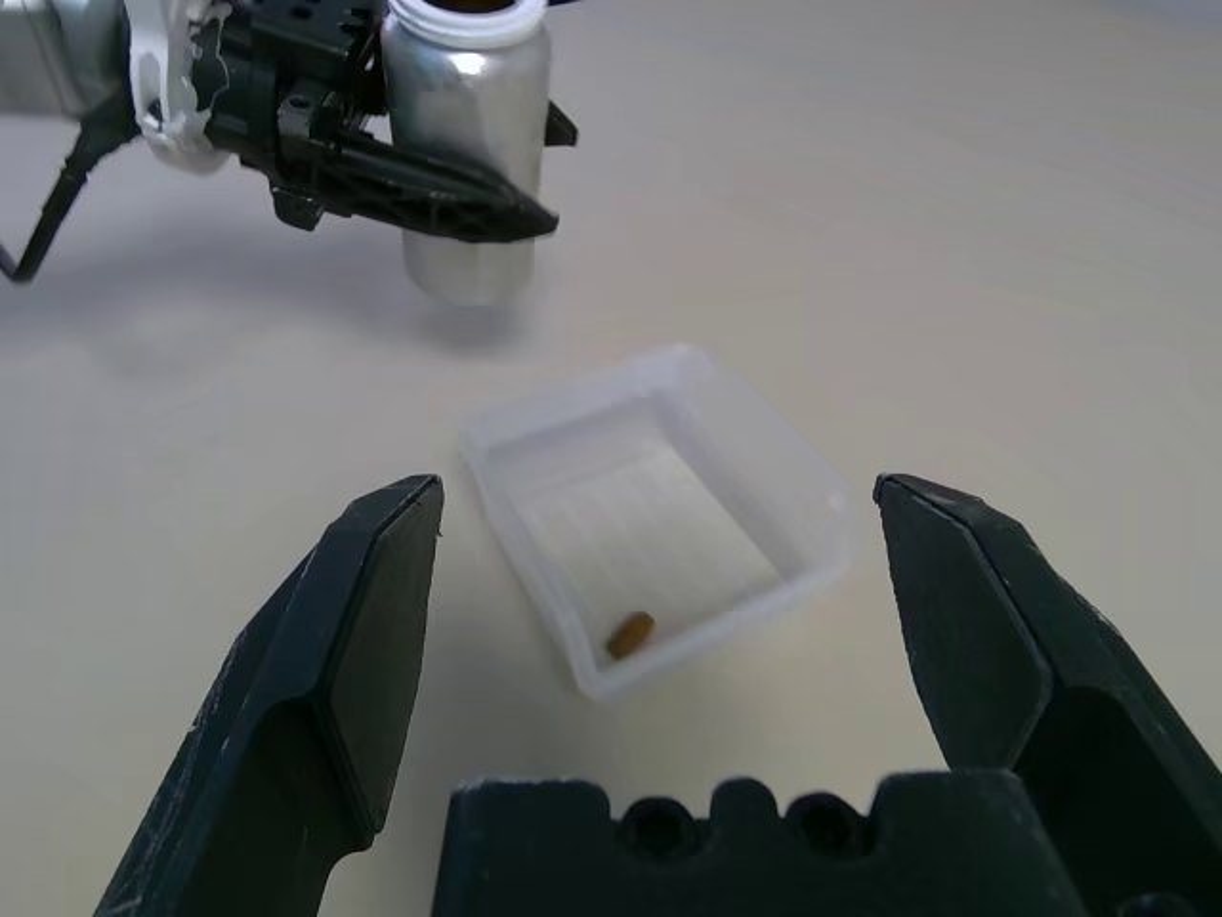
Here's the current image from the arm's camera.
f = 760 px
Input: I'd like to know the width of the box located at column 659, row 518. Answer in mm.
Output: approximately 124 mm
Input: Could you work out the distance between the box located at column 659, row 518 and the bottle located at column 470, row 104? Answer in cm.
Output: approximately 16 cm
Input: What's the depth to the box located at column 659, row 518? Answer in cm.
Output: approximately 28 cm
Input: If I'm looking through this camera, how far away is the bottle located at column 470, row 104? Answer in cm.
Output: approximately 23 cm
